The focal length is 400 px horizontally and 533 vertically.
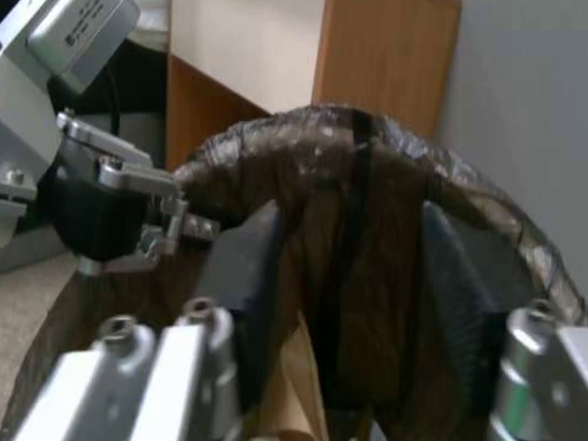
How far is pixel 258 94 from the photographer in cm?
50.3

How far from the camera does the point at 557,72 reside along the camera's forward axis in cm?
52.8

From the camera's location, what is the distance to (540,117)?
0.56 m

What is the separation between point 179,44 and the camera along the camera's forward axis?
2.088 ft

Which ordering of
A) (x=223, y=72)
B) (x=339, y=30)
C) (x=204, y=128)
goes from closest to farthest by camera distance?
(x=339, y=30) → (x=223, y=72) → (x=204, y=128)

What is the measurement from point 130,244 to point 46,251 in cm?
58.9

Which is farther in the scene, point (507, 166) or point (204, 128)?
point (204, 128)

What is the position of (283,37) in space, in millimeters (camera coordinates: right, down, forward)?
(-11, -155, 450)

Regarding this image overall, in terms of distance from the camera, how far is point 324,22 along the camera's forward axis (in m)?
0.43

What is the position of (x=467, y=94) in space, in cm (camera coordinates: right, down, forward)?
(28.5, -15.5, 63.5)

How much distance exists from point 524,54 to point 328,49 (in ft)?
1.04

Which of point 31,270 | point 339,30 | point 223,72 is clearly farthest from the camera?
point 31,270

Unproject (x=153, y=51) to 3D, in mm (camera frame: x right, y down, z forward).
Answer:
(-252, -228, 728)

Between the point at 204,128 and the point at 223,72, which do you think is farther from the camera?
the point at 204,128

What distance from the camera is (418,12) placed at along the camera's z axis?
0.54 meters

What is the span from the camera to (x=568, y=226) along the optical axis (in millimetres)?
553

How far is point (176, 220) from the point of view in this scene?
8.74 inches

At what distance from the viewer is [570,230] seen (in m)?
0.55

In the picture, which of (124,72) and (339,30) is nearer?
(339,30)

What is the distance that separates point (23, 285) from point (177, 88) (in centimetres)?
35.2

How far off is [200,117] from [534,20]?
59.8cm

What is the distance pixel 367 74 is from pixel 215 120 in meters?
0.42

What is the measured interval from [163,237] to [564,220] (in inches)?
22.59
